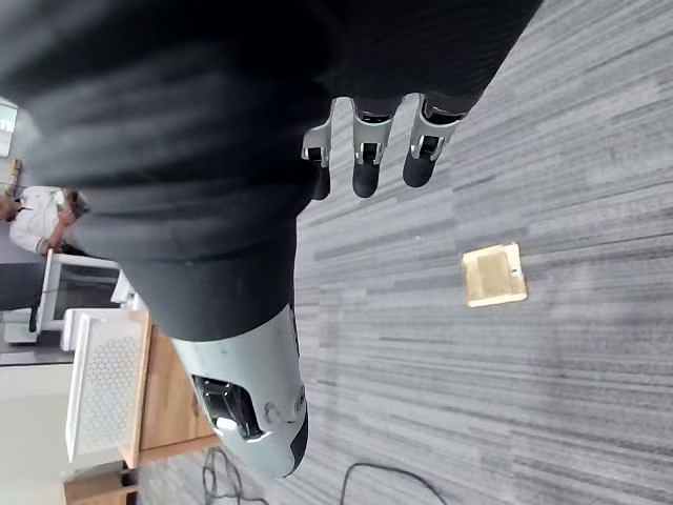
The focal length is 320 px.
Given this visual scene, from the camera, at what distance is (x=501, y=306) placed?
2.225ft

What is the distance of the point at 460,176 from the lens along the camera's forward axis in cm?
78.6

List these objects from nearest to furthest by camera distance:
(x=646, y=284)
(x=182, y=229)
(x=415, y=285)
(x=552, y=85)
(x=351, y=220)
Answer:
(x=182, y=229)
(x=646, y=284)
(x=552, y=85)
(x=415, y=285)
(x=351, y=220)

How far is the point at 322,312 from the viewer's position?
113.8 cm

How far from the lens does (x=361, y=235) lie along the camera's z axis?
103.4 cm

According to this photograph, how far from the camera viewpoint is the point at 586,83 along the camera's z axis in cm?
60.2

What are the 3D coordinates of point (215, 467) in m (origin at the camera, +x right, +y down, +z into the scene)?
(-0.587, 1.060, 1.652)

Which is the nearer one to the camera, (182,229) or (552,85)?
(182,229)

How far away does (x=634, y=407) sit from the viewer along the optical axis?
50.4cm

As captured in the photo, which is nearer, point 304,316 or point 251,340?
point 251,340

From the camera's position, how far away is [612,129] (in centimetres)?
56.4

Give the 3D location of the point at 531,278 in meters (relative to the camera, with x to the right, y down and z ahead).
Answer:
(0.413, 0.028, 0.640)

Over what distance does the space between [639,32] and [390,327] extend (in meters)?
0.79

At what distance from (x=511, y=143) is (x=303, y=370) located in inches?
37.76

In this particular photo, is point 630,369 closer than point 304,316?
Yes

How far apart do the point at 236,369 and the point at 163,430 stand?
1.12 metres

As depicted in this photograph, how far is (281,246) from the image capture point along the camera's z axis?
6.8cm

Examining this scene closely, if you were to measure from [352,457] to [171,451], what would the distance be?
0.55 metres

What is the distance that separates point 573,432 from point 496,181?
515mm

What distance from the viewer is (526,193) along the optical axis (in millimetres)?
664

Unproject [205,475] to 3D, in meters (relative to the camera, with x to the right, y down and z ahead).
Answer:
(-0.669, 1.155, 1.735)

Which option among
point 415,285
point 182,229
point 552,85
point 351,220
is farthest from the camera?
point 351,220

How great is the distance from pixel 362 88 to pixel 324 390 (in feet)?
3.66
